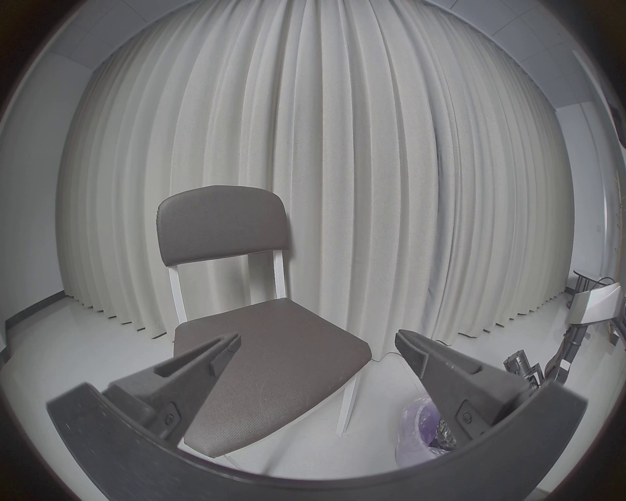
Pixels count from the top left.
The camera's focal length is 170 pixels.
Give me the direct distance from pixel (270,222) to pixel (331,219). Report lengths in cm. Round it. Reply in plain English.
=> Somewhere around 27 centimetres.
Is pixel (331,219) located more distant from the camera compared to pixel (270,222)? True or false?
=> true
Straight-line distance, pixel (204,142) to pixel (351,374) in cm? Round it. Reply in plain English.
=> My estimate is 98 centimetres.
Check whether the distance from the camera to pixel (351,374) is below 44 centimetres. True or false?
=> true
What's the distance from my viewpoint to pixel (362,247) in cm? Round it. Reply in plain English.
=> That's 70 centimetres.
